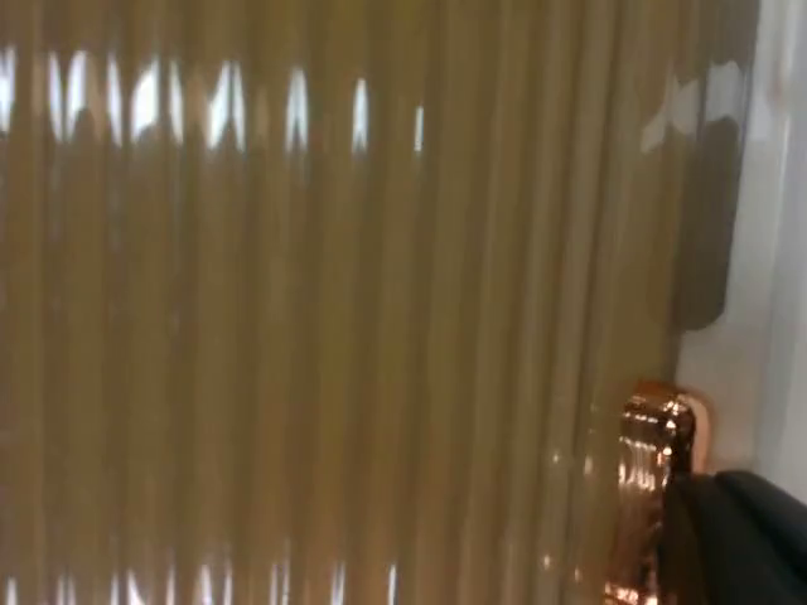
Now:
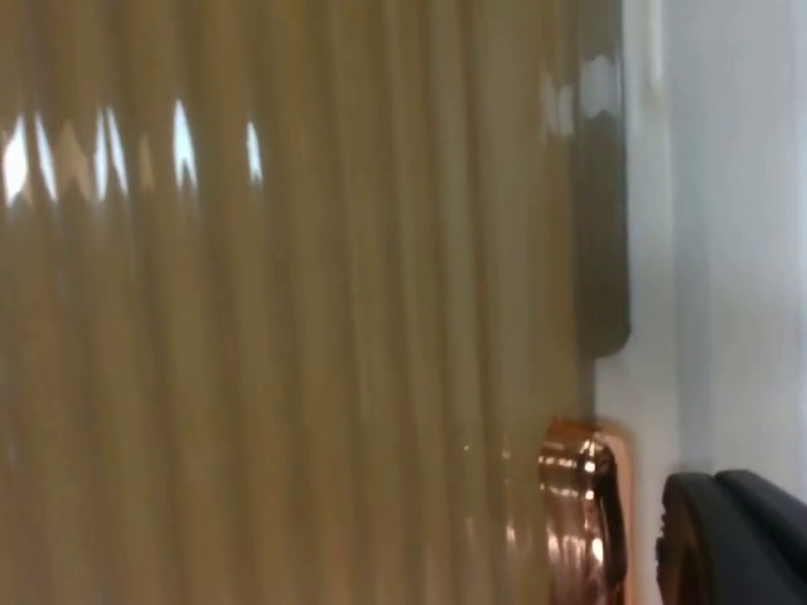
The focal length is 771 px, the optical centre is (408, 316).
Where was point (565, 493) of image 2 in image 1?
[638, 446]
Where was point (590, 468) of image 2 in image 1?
[672, 426]
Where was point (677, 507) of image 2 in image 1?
on the gripper
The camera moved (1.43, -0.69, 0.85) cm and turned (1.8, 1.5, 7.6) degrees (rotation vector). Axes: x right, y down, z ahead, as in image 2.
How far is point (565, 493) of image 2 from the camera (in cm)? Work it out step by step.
Match in image 1: (638, 446)
Lens distortion: small
With the camera's turn undone = (638, 446) rotated by (-1.8, -1.5, -7.6) degrees = (634, 440)
Parallax in x = 634 - 565 = 69 px
Pixels from centre = 634 - 408 = 226 px
Depth = (focal length * move right - pixels from centre * move ahead) / parallax = (771 * 1.43 - 226 * 0.85) / 69 = (1102.53 - 192.1) / 69 = 910.43 / 69 = 13.2 cm
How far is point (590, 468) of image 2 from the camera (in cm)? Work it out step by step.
Match in image 1: (672, 426)
Lens distortion: small
With the camera's turn undone = (672, 426) rotated by (-1.8, -1.5, -7.6) degrees = (664, 415)
Parallax in x = 664 - 590 = 74 px
Pixels from centre = 664 - 408 = 256 px
Depth = (focal length * move right - pixels from centre * move ahead) / parallax = (771 * 1.43 - 256 * 0.85) / 74 = (1102.53 - 217.6) / 74 = 884.93 / 74 = 12.0 cm
